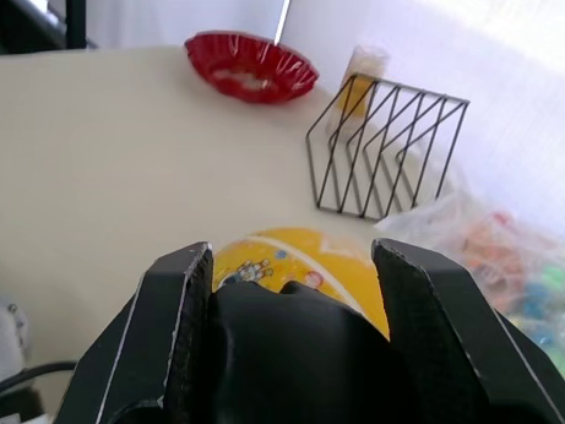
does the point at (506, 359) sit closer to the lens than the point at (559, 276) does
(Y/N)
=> Y
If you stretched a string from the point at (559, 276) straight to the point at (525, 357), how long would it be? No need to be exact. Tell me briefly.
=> Roughly 61 cm.
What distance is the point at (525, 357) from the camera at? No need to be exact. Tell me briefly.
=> 6 cm or so.
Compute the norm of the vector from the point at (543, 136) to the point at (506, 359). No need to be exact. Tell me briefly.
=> Close to 78 cm.
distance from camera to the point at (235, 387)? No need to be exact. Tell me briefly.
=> The camera is 7 cm from the point at (235, 387).
